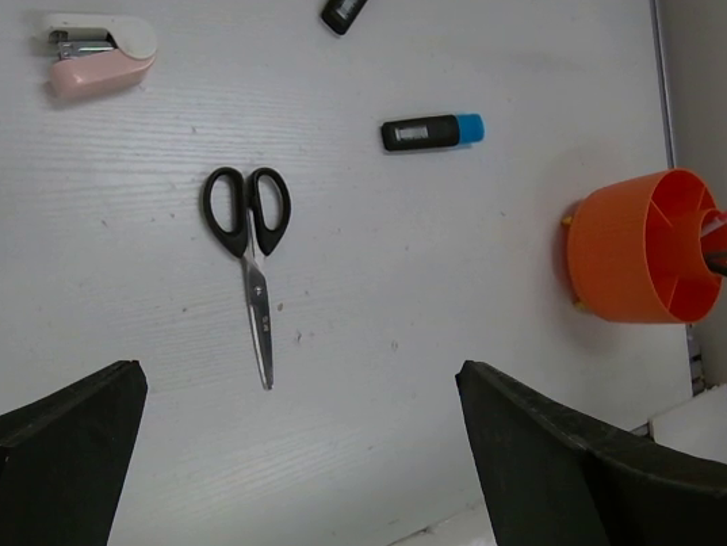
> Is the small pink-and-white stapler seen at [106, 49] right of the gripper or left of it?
left
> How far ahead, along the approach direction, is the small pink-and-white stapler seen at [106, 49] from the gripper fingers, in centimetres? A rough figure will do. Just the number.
24
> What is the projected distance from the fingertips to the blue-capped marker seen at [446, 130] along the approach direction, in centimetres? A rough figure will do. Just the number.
32
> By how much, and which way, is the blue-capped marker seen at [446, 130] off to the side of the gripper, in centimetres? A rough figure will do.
right: 11
